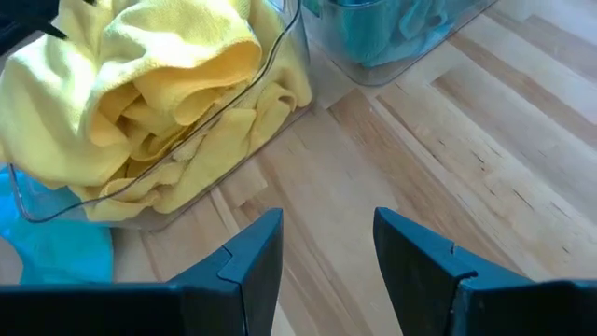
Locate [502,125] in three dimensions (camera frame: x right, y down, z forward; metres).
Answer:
(0.164, -0.036, 0.249)

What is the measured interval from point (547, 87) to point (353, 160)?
0.171 meters

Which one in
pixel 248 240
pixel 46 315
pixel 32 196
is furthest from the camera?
pixel 32 196

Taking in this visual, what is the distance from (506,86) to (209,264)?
29.1cm

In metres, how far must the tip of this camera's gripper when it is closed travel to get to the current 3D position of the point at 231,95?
0.158

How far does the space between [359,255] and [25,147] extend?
10.18 inches

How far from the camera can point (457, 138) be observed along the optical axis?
0.255m

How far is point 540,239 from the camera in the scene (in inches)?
8.43

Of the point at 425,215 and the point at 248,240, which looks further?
the point at 425,215

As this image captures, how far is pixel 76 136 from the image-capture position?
8.06 inches

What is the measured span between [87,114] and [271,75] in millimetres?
130

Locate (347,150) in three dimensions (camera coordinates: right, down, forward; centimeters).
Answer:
(4.0, -1.7, 27.8)

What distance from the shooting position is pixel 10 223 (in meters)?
0.330

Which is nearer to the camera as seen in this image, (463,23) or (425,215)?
(425,215)

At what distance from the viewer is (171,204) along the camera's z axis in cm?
26.3

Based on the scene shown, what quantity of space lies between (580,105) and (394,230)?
0.256 meters

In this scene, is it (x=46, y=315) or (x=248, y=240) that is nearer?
(x=46, y=315)

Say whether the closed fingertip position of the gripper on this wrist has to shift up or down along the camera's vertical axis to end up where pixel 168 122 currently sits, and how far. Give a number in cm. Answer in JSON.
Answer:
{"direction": "up", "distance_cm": 5.3}

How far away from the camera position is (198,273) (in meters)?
0.062

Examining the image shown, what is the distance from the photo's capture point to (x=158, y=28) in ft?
0.694

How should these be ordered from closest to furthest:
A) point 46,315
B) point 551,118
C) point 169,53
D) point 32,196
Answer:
point 46,315, point 169,53, point 551,118, point 32,196

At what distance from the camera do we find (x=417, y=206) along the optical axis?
0.245 metres

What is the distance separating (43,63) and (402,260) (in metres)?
0.284

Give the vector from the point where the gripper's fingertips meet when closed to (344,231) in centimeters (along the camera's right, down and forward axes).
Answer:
(2.3, 3.3, 14.4)

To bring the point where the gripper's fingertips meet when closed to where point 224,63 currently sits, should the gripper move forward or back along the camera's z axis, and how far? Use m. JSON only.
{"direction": "forward", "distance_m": 0.107}

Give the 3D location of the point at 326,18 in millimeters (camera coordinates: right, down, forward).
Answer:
(19, -127, 255)

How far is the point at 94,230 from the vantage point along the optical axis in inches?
12.02
